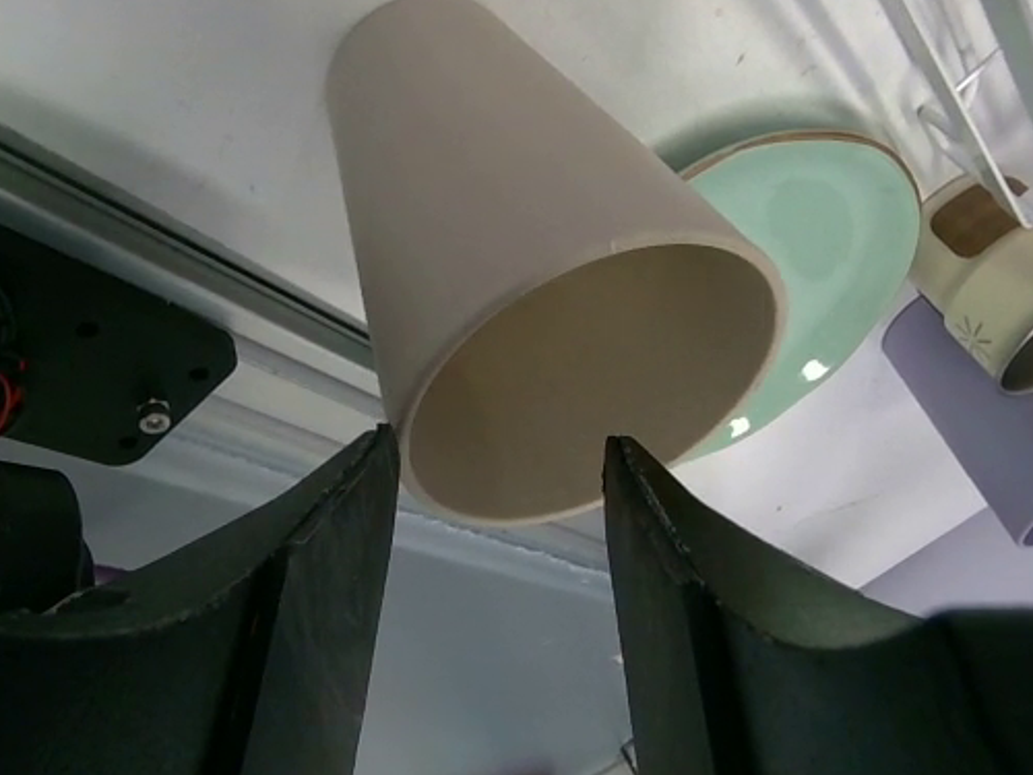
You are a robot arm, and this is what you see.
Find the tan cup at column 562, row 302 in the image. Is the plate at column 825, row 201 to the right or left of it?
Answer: Right
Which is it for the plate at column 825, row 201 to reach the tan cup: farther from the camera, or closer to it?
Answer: Closer
